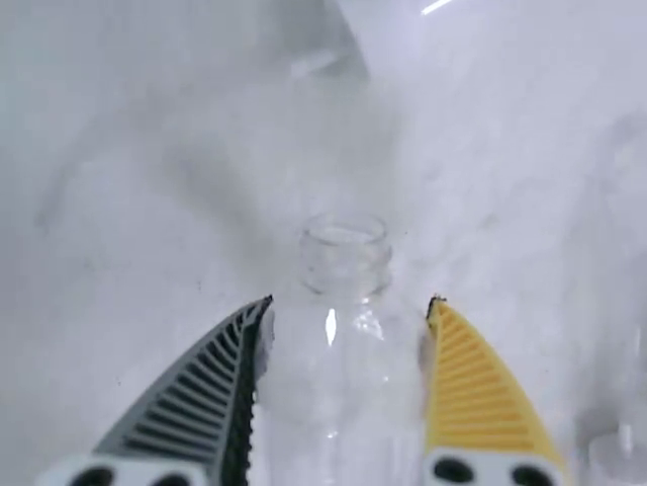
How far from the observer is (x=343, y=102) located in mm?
139

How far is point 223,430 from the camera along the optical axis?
81 mm

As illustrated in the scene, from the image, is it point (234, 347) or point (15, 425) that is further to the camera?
point (15, 425)

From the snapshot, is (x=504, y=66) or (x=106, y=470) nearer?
(x=106, y=470)

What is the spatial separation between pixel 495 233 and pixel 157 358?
12.2 centimetres

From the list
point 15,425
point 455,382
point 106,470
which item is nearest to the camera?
point 106,470

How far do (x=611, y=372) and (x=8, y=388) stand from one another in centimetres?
21.5

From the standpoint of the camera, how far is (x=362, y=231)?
0.15 meters

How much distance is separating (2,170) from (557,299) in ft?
0.60

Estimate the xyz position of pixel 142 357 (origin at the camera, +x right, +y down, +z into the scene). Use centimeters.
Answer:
(-6.2, 3.9, 15.6)

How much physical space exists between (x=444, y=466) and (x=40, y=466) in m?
0.16

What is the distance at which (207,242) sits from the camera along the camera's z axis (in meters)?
0.15

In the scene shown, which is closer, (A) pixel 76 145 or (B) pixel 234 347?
(B) pixel 234 347

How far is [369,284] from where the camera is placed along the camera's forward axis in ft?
0.48

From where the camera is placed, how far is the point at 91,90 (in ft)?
0.44

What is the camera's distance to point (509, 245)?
15.5 centimetres

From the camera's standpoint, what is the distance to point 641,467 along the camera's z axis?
18.2cm

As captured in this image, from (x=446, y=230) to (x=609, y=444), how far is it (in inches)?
4.43

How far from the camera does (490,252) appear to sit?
155mm

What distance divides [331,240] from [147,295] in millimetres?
63

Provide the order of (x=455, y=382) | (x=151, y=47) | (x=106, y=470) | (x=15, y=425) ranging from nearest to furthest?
(x=106, y=470)
(x=455, y=382)
(x=151, y=47)
(x=15, y=425)

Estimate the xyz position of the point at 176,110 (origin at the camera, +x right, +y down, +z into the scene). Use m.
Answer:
(-0.044, -0.040, 0.136)

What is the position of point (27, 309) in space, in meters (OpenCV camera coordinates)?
(-0.096, 0.021, 0.148)
